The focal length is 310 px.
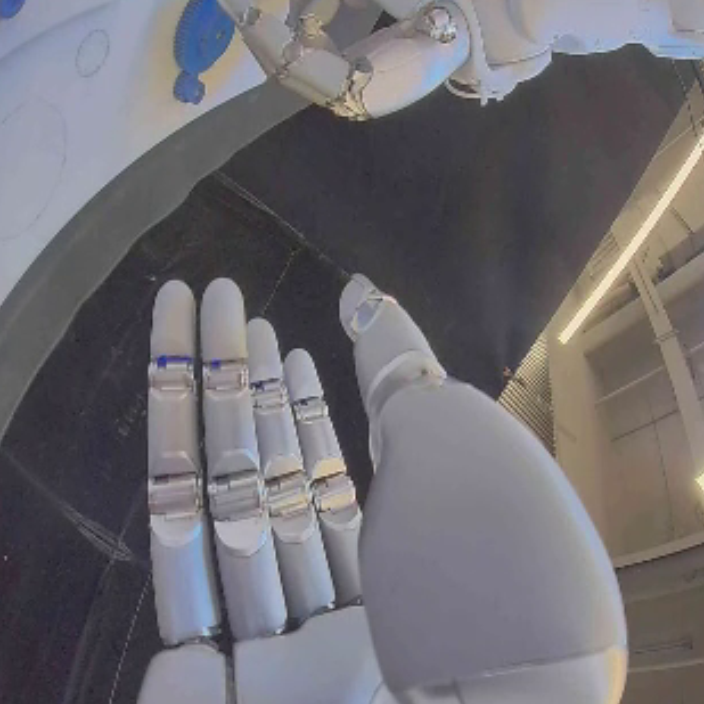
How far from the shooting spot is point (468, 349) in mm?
1130

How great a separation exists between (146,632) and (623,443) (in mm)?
3294

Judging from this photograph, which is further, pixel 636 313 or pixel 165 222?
pixel 636 313

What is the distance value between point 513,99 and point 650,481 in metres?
2.590

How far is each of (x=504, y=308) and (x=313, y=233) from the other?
2.304ft

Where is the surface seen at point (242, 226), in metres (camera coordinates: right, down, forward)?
(-0.344, -0.320, 0.929)

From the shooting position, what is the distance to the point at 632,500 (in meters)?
1.733

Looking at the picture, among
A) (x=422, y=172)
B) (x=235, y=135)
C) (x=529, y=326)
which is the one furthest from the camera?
(x=529, y=326)

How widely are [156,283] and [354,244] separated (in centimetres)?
58.4

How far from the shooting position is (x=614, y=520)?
1795 mm

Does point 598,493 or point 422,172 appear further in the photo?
point 598,493

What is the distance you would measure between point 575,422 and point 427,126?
212.1 centimetres

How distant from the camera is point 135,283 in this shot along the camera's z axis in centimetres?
72.1

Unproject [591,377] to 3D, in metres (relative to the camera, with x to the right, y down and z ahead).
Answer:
(2.433, 0.116, 2.546)

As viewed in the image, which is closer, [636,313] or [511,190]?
[511,190]

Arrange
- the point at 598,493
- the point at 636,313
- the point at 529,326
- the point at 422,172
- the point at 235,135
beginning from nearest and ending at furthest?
the point at 235,135
the point at 422,172
the point at 529,326
the point at 598,493
the point at 636,313

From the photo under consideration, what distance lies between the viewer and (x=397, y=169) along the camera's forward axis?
85.0 cm

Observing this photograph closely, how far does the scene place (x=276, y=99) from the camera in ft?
1.299

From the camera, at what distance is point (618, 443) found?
6.766 ft

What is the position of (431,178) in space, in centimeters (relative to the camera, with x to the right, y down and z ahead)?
(22.3, -41.8, 85.6)

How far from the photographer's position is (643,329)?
7.117 ft

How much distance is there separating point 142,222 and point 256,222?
2.380ft

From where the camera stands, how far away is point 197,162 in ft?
0.998
